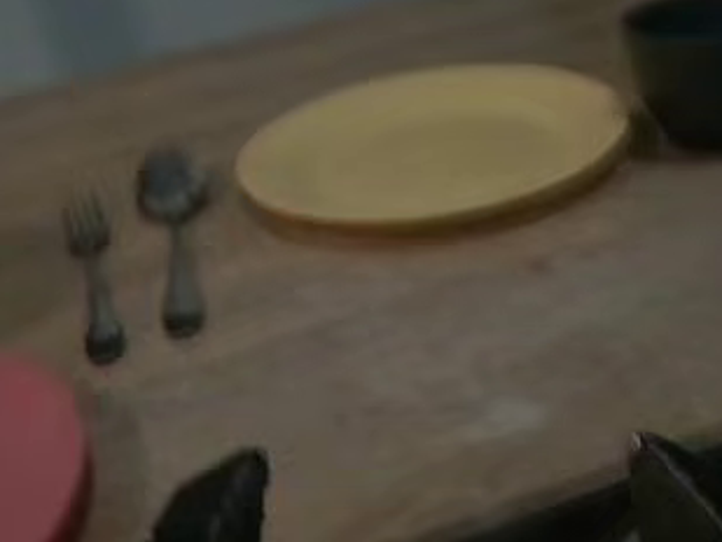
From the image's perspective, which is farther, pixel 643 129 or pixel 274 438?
pixel 643 129

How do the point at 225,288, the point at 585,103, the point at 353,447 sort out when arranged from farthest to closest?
the point at 585,103
the point at 225,288
the point at 353,447

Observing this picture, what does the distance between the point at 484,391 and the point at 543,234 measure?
119 mm

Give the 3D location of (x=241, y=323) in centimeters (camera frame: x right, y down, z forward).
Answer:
(-5.1, 2.3, 41.2)

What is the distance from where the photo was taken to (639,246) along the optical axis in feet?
1.354

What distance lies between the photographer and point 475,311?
38.8cm

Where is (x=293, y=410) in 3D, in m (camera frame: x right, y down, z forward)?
(-0.025, 0.051, 0.351)

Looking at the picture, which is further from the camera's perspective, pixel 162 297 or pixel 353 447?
pixel 162 297

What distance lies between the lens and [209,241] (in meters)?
0.486

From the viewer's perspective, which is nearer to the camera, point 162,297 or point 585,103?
point 162,297

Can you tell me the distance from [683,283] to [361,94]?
0.942ft

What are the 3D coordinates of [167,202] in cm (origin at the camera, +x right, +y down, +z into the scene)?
(-10.4, -3.6, 52.0)

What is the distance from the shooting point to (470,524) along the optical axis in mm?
292

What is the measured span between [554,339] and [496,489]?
84 millimetres

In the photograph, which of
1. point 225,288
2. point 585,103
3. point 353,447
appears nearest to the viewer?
point 353,447

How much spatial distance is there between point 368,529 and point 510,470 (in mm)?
50

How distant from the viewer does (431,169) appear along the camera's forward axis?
1.671 feet

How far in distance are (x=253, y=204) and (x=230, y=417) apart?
186 mm

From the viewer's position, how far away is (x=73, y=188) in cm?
58.7

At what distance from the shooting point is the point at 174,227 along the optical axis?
50.5cm

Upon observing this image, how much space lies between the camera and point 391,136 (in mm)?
562

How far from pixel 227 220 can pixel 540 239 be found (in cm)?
16.7

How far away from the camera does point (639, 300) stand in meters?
0.377
